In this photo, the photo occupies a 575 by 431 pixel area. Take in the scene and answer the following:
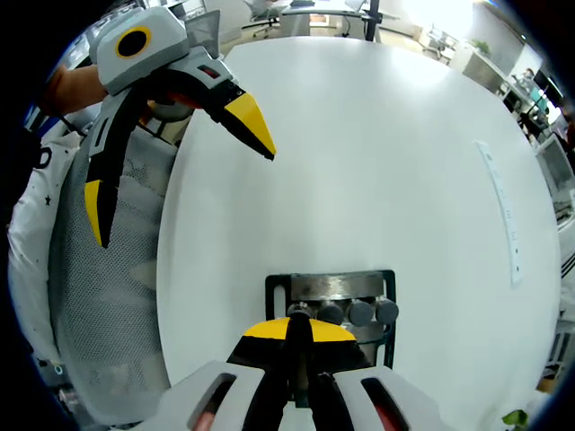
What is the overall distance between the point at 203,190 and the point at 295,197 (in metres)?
0.12

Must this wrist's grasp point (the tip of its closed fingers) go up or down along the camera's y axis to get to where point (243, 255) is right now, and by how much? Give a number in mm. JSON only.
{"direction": "up", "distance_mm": 32}

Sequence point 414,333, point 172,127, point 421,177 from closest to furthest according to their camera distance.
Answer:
point 414,333
point 421,177
point 172,127

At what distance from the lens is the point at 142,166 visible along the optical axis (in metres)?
0.21

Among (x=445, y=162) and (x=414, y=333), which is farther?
(x=445, y=162)

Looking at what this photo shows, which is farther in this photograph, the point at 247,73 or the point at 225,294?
the point at 247,73

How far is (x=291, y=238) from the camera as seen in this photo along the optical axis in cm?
20.5

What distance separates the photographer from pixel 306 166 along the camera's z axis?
22.7cm

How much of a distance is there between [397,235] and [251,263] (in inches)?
6.65

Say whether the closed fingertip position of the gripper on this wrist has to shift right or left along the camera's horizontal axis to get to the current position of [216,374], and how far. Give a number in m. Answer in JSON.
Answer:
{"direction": "left", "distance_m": 0.033}

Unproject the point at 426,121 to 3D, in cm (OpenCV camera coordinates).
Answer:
(23.4, -19.4, 24.6)

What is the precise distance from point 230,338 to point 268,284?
3.19 inches

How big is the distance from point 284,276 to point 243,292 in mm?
49

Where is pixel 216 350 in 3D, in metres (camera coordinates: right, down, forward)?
(-0.094, 0.143, 0.175)

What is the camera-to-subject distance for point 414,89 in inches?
10.80

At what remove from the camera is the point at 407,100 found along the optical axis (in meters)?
0.26

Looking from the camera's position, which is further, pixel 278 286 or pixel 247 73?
pixel 247 73

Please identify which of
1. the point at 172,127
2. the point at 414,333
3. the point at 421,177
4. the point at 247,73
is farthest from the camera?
the point at 172,127

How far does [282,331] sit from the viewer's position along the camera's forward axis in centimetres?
8.7

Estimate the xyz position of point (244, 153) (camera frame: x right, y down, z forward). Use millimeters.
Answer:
(-71, -103, 239)

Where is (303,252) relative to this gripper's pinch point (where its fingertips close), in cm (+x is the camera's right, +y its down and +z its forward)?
(0.3, -3.6, 7.5)

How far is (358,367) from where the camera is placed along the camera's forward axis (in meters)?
0.06

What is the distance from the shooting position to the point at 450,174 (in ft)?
0.71

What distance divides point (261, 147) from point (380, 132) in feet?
0.70

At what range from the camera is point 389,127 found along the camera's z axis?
0.793ft

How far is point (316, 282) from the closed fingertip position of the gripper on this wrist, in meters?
0.03

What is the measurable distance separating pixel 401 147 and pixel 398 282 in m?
0.19
